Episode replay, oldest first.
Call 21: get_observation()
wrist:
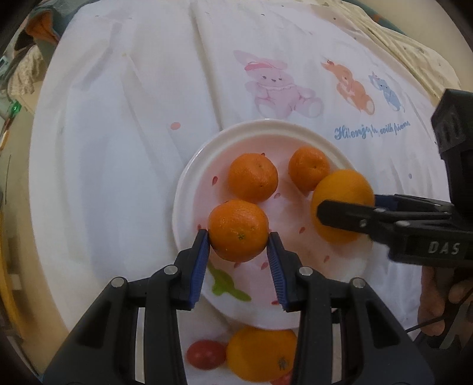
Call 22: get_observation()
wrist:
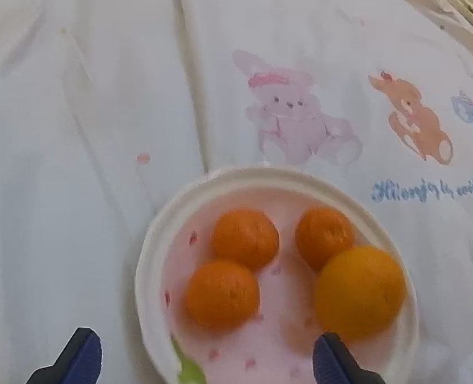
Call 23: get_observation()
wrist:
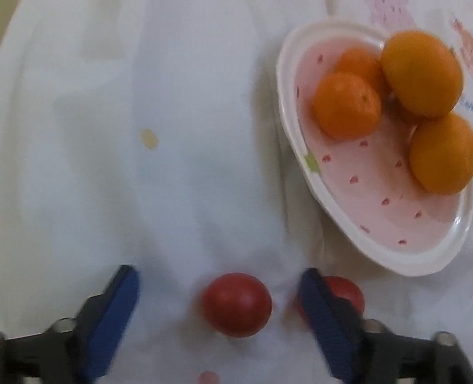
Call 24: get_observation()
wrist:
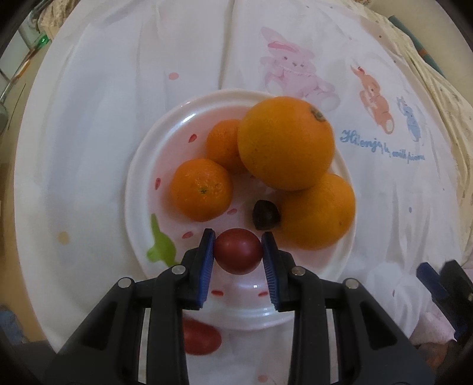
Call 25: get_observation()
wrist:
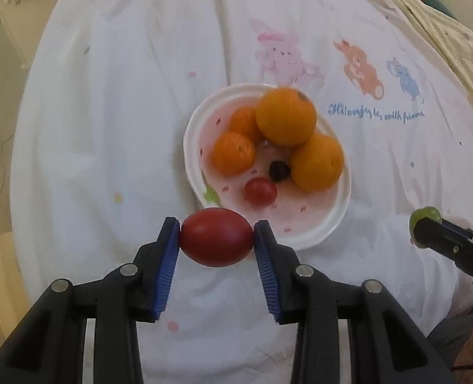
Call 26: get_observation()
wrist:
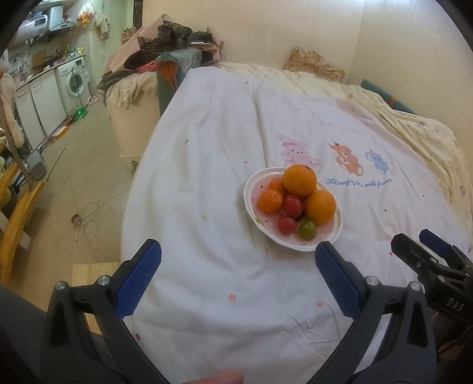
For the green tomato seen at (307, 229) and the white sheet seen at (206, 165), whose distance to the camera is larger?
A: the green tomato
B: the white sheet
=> B
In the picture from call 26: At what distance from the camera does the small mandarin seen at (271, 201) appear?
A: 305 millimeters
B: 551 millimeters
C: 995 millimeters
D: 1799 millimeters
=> A
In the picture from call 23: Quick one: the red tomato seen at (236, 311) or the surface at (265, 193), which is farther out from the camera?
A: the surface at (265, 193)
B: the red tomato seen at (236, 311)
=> A
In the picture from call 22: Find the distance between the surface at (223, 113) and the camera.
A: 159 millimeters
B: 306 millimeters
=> B
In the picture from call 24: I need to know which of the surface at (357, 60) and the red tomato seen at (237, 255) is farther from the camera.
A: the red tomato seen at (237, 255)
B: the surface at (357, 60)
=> B
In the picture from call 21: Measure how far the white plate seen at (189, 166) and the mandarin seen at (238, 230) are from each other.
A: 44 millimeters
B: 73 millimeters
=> B
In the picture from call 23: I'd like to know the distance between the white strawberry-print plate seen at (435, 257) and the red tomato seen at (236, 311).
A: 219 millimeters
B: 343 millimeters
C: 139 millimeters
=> C
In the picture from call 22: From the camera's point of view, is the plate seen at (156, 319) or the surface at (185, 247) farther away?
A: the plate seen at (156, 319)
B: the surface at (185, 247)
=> B
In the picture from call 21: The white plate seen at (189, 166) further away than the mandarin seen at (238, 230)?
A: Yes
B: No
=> A
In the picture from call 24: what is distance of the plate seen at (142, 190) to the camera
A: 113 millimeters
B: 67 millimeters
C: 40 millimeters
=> A
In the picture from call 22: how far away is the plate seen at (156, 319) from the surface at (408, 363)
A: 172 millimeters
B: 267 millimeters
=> A
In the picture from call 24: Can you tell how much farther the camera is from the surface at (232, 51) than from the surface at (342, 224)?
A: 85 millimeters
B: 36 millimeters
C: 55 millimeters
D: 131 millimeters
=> C
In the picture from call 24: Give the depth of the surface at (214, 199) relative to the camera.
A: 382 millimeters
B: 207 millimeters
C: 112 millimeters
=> C
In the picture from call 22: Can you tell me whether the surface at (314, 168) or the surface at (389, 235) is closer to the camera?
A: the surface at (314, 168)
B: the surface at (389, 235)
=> B
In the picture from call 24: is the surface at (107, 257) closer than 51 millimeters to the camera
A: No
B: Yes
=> A
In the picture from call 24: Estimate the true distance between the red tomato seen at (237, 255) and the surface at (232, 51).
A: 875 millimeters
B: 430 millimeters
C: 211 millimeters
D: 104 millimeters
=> C
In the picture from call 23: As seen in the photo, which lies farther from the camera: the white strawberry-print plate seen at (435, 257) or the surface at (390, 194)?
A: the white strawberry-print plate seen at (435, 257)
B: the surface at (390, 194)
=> B
